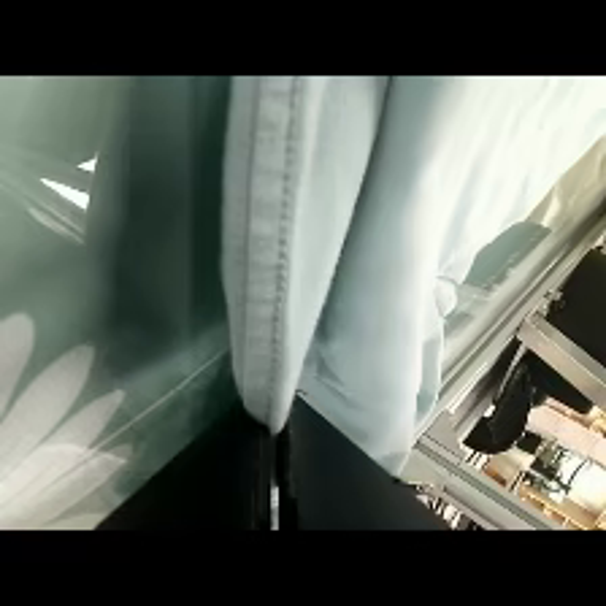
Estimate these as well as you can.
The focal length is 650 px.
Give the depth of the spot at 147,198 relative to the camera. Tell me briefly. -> Maybe 0.130 metres.
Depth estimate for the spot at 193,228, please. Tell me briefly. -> Around 0.146 metres.
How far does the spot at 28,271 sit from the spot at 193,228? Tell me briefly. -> approx 0.041 metres
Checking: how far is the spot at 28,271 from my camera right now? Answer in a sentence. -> I'd say 0.116 metres.
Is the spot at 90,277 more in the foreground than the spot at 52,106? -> No.
